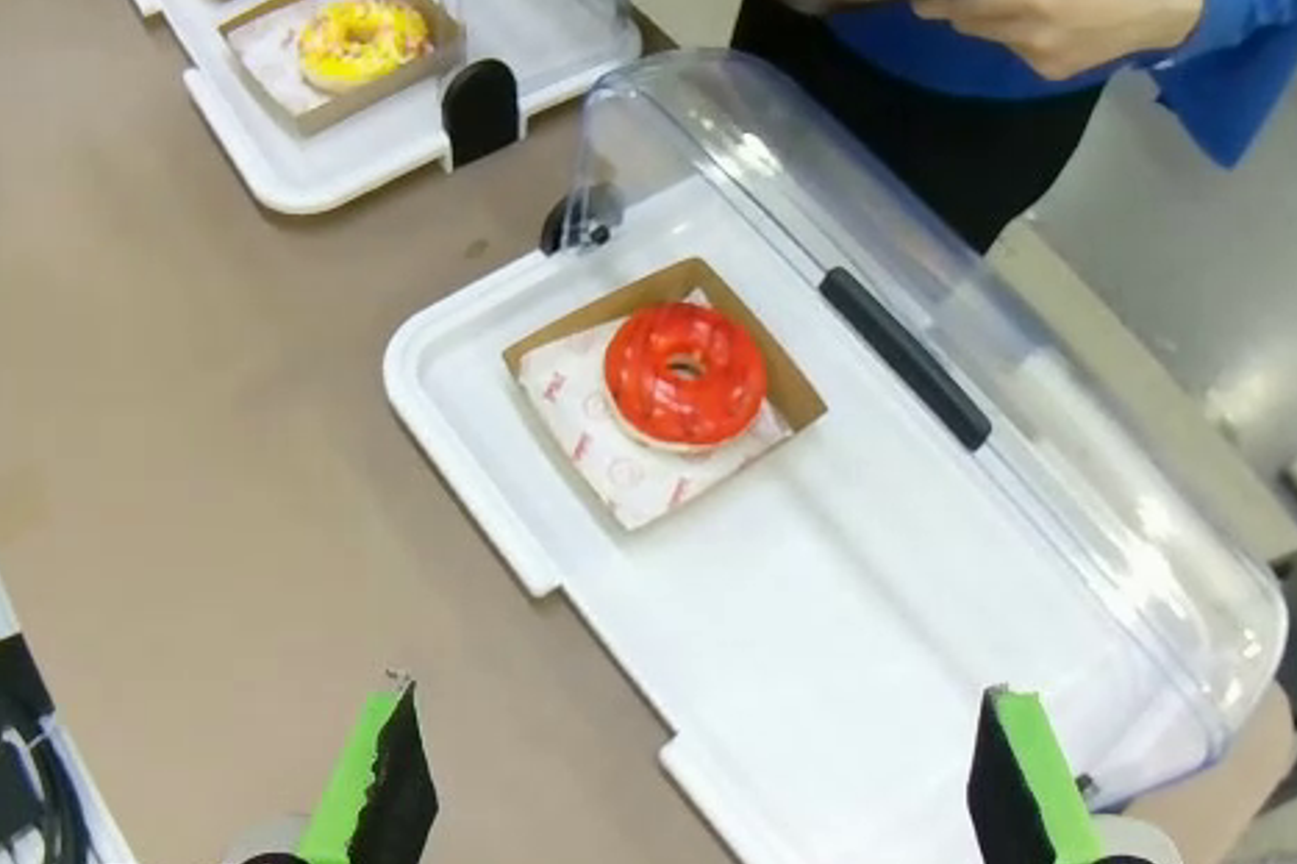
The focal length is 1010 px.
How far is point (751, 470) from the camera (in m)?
0.572
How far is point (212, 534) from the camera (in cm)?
51.4
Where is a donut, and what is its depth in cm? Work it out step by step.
Position in the image: (687, 379)
Endpoints: (606, 377), (765, 377)
Apparent span = 765 − 606 = 159 px
True span ≈ 9.0 cm
Depth = focal length × true span ÷ apparent span = 1010 × 9.0 ÷ 159 = 57.2 cm
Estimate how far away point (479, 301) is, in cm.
57.7
